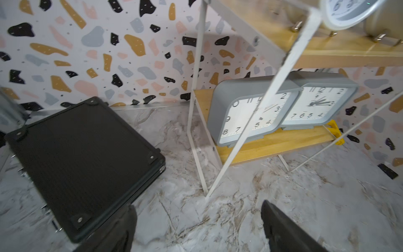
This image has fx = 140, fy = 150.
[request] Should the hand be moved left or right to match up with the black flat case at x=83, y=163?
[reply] Left
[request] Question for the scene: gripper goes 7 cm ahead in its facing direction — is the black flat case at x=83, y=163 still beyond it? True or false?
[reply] True
